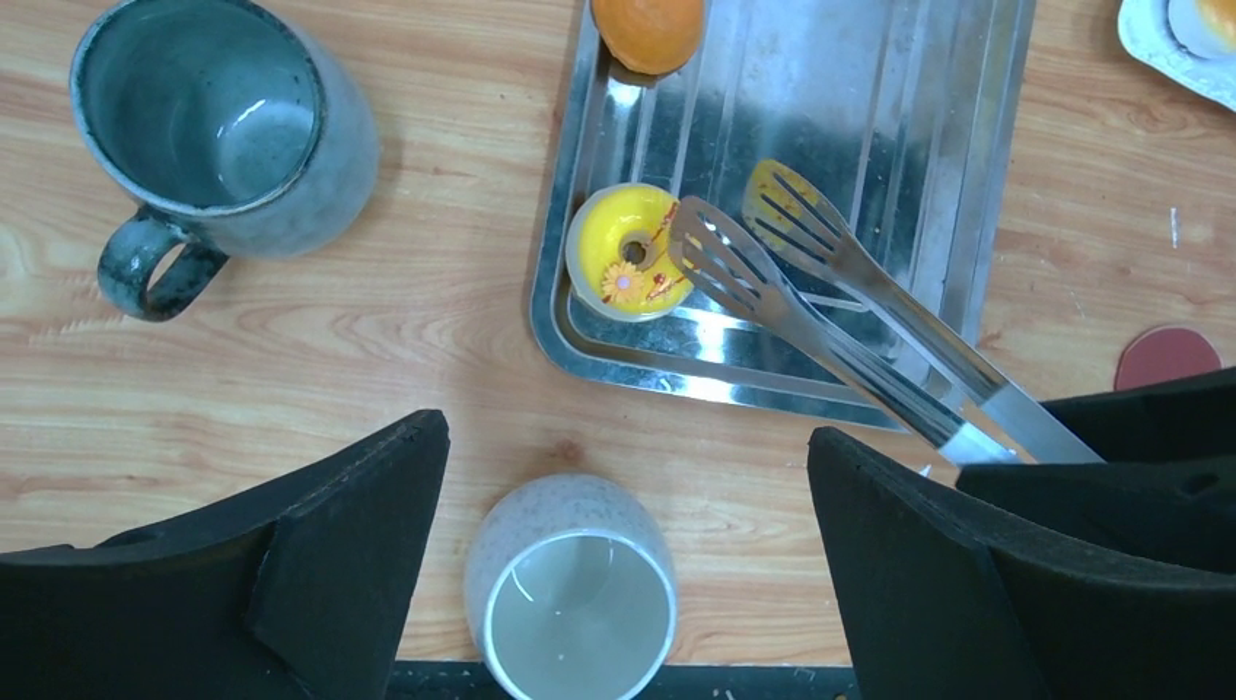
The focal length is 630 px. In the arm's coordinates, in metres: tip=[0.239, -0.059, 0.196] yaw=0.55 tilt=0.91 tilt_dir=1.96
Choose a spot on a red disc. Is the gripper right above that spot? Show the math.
Red disc: pixel (1169, 353)
Going straight down, the gripper lands at: (558, 397)
Offset right in the image ~ 0.401 m
Offset up in the image ~ 0.034 m
Image right, in the arm's axes = (cos(yaw), sin(yaw)) = (cos(0.55), sin(0.55)) = (0.853, 0.523)
Image up, in the arm's axes = (-sin(yaw), cos(yaw)) = (-0.523, 0.853)
Move = offset right * image right + offset up * image up = 0.401 * (0.853, 0.523) + 0.034 * (-0.523, 0.853) = (0.324, 0.239) m
Goal = tip + move = (0.239, -0.059) + (0.324, 0.239) = (0.563, 0.180) m
Length of the move = sqrt(0.324**2 + 0.239**2) = 0.403 m
Lined up (within 0.02 m)? 0.403 >= 0.02, so no
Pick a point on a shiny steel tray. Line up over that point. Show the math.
Shiny steel tray: pixel (860, 91)
Going straight down, the gripper lands at: (558, 397)
Offset right in the image ~ 0.167 m
Offset up in the image ~ 0.178 m
Image right, in the arm's axes = (cos(yaw), sin(yaw)) = (cos(0.55), sin(0.55)) = (0.853, 0.523)
Image up, in the arm's axes = (-sin(yaw), cos(yaw)) = (-0.523, 0.853)
Move = offset right * image right + offset up * image up = 0.167 * (0.853, 0.523) + 0.178 * (-0.523, 0.853) = (0.049, 0.239) m
Goal = tip + move = (0.239, -0.059) + (0.049, 0.239) = (0.288, 0.180) m
Length of the move = sqrt(0.049**2 + 0.239**2) = 0.244 m
Lined up already (within 0.02 m)? 0.244 >= 0.02, so no
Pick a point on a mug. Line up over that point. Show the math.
Mug: pixel (220, 110)
Going straight down, the gripper lands at: (558, 397)
Offset right in the image ~ -0.160 m
Offset up in the image ~ 0.130 m
Image right, in the arm's axes = (cos(yaw), sin(yaw)) = (cos(0.55), sin(0.55)) = (0.853, 0.523)
Image up, in the arm's axes = (-sin(yaw), cos(yaw)) = (-0.523, 0.853)
Move = offset right * image right + offset up * image up = -0.160 * (0.853, 0.523) + 0.130 * (-0.523, 0.853) = (-0.204, 0.027) m
Goal = tip + move = (0.239, -0.059) + (-0.204, 0.027) = (0.035, -0.032) m
Length of the move = sqrt((-0.204)**2 + 0.027**2) = 0.206 m
Lined up already (within 0.02 m)? 0.206 >= 0.02, so no
